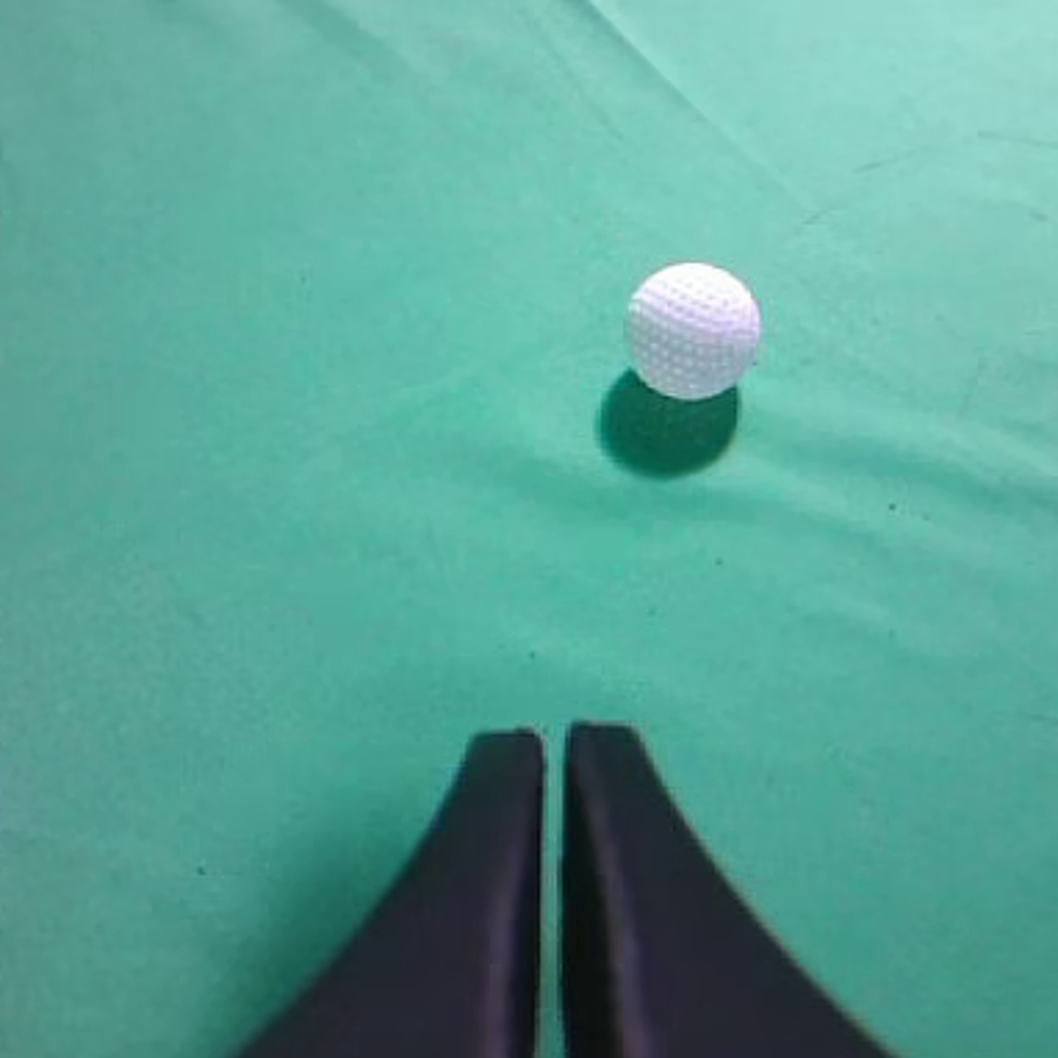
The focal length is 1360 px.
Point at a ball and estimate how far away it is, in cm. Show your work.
Pixel: (691, 314)
Edges: (693, 264), (693, 400)
Apparent size = 400 - 264 = 136 px
Real size ≈ 4.0 cm
Depth = focal length * real size / apparent size = 1360 * 4.0 / 136 = 40.0 cm
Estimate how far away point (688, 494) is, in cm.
39.8
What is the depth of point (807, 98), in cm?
50.1
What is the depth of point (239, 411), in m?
0.42
